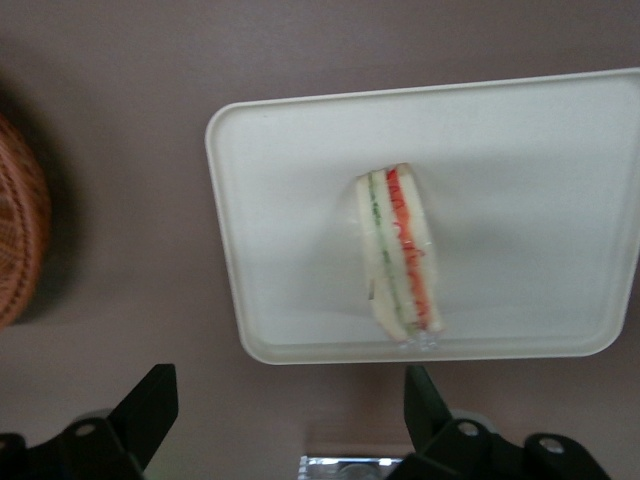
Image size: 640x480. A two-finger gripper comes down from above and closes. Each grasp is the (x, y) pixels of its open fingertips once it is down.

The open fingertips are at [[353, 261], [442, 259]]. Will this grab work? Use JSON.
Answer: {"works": true}

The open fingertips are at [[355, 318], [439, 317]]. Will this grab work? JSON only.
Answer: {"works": false, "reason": "off_balance"}

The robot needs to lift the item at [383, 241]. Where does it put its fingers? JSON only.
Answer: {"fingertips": [[352, 259], [441, 247]]}

